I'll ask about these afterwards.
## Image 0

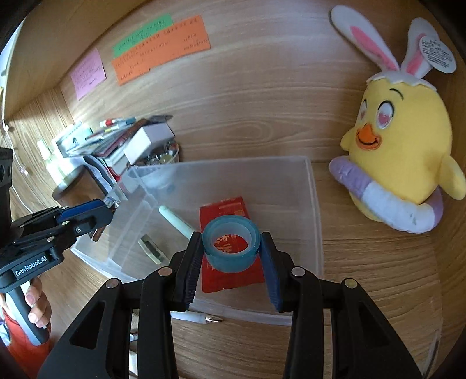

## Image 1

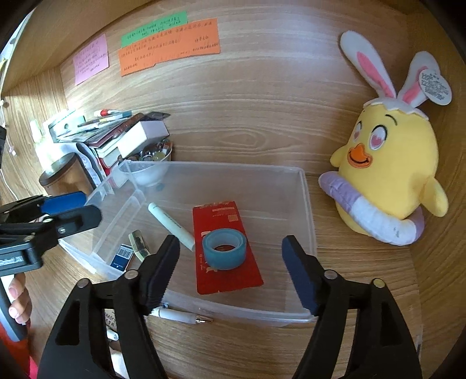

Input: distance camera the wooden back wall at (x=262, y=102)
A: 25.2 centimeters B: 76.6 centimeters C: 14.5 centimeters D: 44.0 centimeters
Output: A
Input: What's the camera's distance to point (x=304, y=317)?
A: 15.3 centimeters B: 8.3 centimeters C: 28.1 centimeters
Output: B
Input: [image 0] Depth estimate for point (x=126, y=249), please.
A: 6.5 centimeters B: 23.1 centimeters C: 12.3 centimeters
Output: B
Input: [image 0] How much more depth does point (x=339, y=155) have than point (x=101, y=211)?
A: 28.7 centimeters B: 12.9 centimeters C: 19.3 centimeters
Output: B
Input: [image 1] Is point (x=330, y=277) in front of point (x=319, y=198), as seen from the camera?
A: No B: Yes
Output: B
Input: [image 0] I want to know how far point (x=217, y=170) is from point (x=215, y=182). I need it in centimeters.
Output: 2.0 centimeters.
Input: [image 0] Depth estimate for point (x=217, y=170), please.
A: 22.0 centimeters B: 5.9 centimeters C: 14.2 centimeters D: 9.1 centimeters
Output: A
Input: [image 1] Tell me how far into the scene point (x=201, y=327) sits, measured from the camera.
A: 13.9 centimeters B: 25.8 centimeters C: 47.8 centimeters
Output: A
